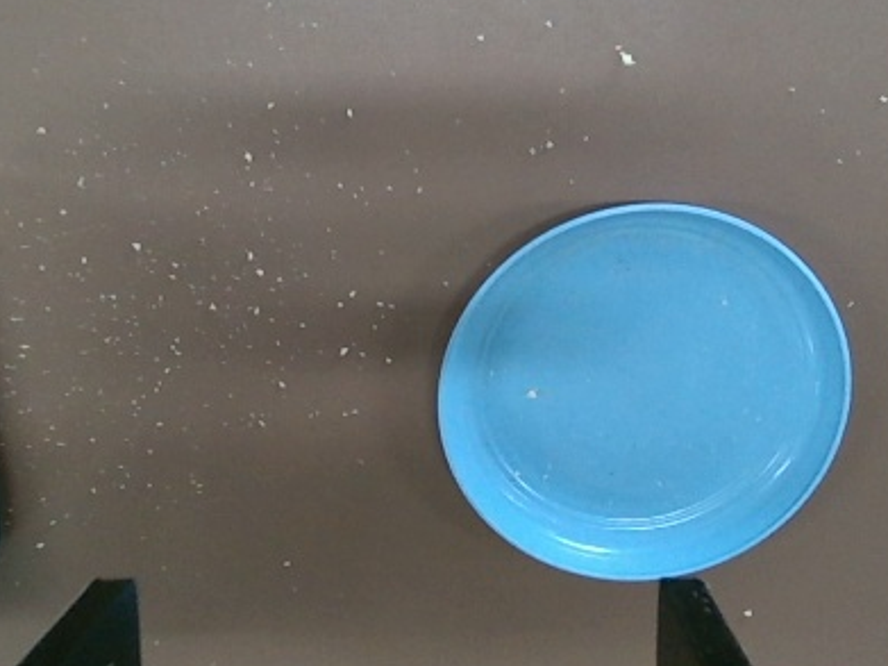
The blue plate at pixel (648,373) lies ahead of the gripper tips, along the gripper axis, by 11 in.
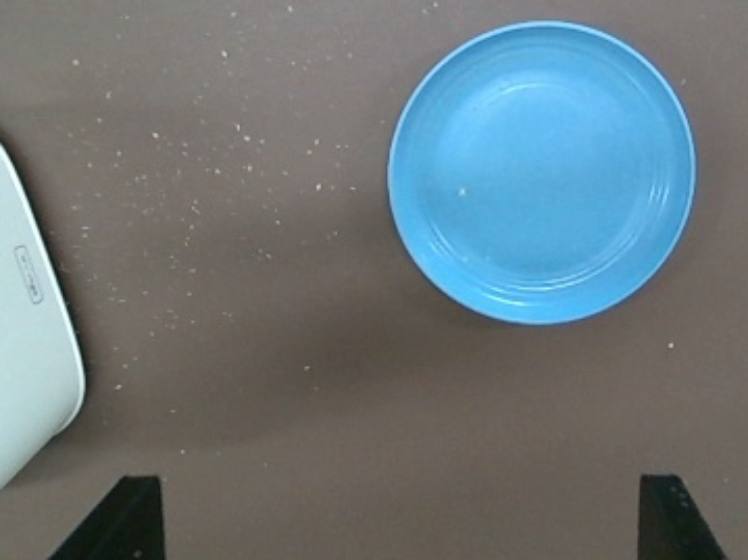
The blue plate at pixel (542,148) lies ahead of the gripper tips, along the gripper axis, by 15 in.
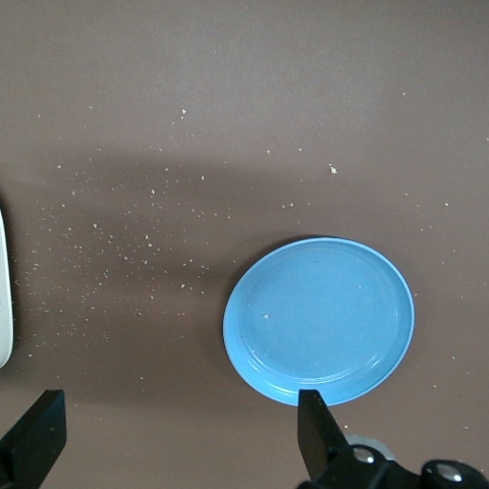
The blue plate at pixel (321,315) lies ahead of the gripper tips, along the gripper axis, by 10 in.
